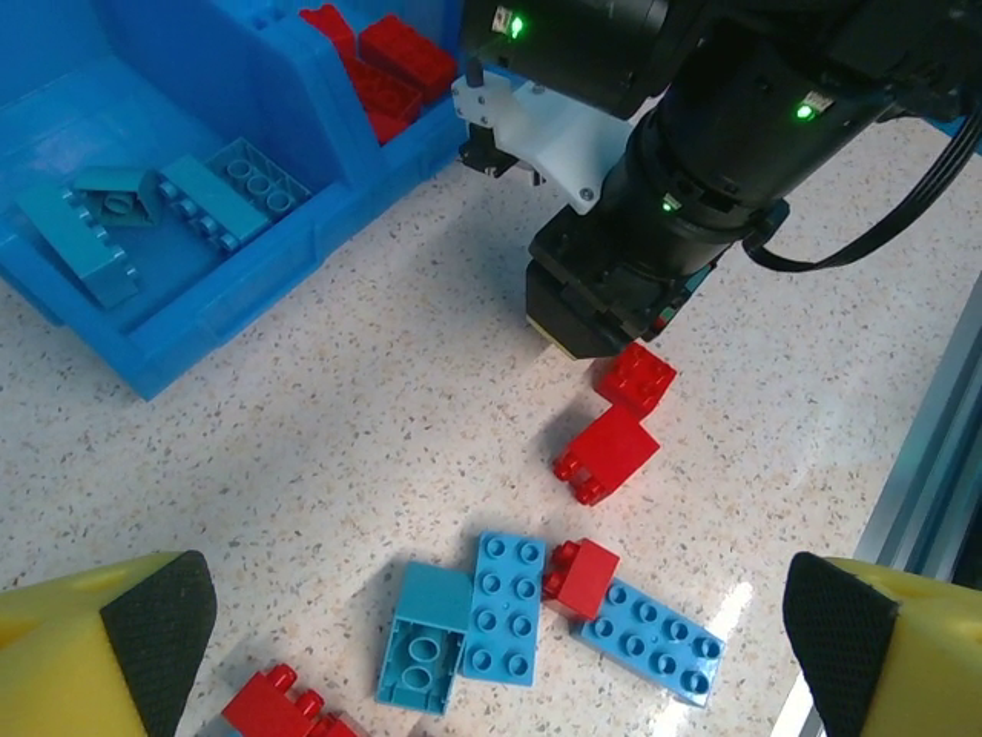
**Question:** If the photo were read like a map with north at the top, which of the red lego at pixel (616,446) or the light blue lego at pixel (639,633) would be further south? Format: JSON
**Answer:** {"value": "the light blue lego"}

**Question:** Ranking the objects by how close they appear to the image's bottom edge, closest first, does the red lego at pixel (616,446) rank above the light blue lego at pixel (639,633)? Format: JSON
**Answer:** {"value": "no"}

